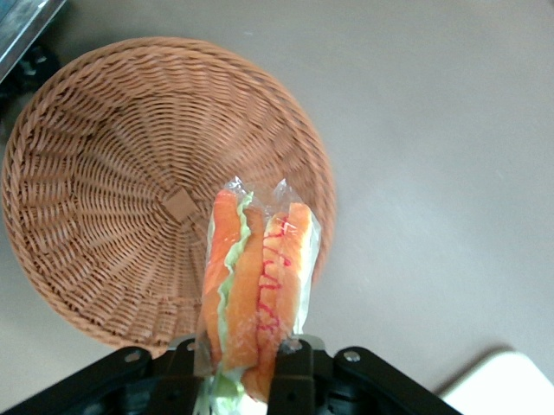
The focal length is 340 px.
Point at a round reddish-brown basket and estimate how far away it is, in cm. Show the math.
Location: (112, 200)
Endpoints: (16, 255), (305, 115)
Size in the image = √((305 - 16)² + (255 - 115)²) = 321 px
True size ≈ 28.5 cm
Depth = focal length × true size / size in the image = 340 × 28.5 / 321 = 30.2 cm
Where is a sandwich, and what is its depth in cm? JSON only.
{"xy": [260, 277], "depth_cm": 12.4}
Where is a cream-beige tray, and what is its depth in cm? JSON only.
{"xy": [512, 384], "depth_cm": 40.9}
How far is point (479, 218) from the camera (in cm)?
36.9
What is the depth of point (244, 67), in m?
0.276
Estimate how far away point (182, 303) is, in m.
0.356
